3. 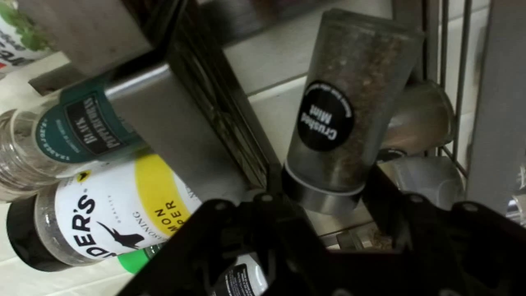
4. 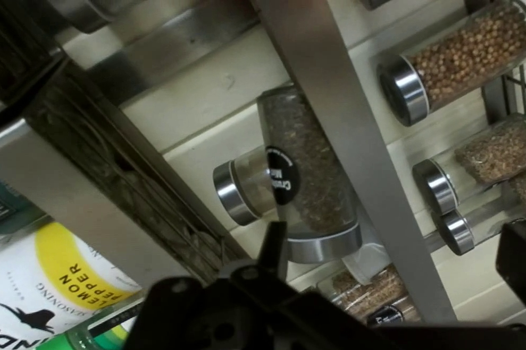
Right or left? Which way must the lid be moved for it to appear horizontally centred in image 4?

left

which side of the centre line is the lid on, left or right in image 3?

left

